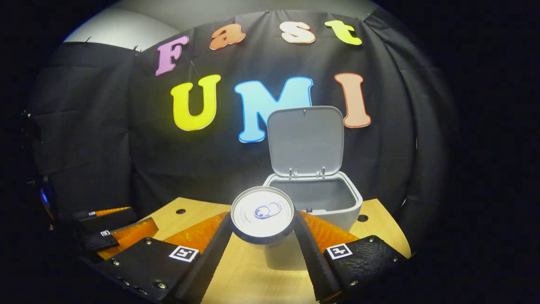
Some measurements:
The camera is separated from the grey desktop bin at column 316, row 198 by 39.8 centimeters.
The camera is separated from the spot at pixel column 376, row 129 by 58.5 centimeters.
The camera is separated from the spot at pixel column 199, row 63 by 58.3 centimeters.
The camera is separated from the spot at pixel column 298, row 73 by 57.6 centimeters.
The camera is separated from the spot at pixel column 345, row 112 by 58.9 centimeters.
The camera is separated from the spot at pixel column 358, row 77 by 55.2 centimeters.
